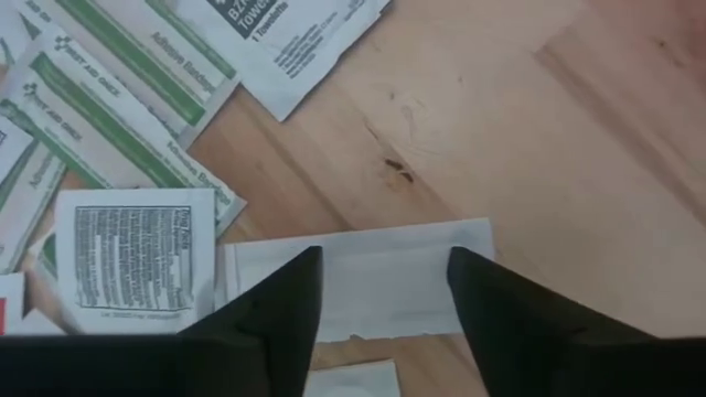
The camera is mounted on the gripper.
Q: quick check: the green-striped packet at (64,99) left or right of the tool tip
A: Left.
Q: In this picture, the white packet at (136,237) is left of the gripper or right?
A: Left.
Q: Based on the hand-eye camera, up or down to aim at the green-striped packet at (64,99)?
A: Up.
